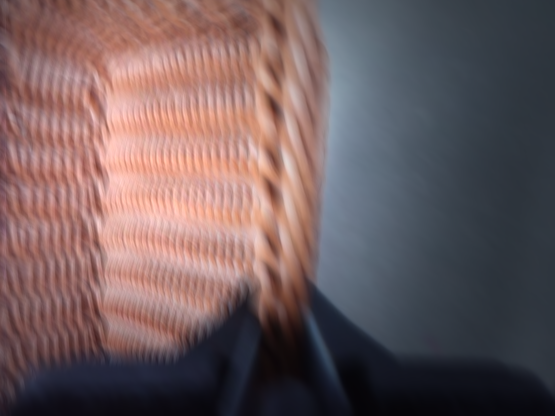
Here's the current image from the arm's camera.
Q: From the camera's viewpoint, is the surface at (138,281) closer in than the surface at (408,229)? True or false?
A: true
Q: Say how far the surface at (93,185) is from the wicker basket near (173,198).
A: 6.9 centimetres
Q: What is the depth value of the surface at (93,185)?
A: 24.1 centimetres
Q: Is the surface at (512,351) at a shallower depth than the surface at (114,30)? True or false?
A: false
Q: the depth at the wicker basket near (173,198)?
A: 20.5 centimetres
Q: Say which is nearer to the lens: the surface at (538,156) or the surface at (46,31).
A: the surface at (46,31)
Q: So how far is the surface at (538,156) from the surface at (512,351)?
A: 21.4 centimetres
